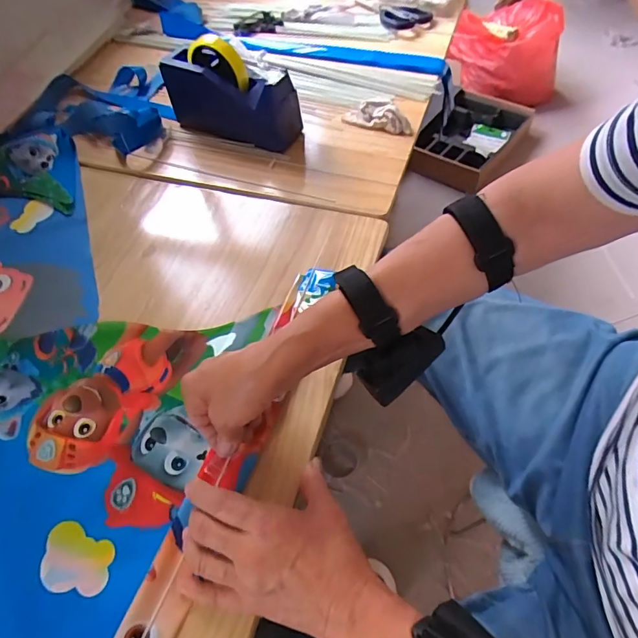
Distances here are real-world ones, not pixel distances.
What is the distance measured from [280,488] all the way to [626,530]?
0.867ft

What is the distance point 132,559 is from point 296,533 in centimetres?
15.8

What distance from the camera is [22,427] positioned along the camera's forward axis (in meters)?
0.436

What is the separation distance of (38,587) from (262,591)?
0.204 m

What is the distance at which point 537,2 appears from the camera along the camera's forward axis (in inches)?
48.84

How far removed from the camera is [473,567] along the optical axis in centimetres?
75.7

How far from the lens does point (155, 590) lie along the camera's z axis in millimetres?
349

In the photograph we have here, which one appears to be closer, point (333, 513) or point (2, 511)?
point (333, 513)

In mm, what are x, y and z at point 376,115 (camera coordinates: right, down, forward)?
(88, -308, 653)

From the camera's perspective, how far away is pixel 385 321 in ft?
1.062

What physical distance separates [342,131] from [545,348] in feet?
1.436

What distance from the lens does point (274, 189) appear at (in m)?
0.601

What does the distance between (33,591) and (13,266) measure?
389mm

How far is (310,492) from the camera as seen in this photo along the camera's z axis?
358 mm

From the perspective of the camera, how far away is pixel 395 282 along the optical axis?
0.314m

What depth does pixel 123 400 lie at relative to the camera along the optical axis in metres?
0.445

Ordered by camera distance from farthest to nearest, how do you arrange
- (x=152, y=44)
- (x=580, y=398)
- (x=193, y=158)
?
(x=152, y=44) > (x=193, y=158) > (x=580, y=398)

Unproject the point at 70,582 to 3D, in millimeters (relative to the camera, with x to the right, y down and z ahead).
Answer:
(-208, 220, 362)

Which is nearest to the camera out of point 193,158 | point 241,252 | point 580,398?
point 580,398

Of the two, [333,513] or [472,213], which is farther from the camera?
[333,513]

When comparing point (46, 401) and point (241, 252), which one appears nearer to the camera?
point (46, 401)

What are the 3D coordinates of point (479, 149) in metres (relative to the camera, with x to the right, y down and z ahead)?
(0.473, -0.500, 1.272)

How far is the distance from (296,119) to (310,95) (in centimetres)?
9.5
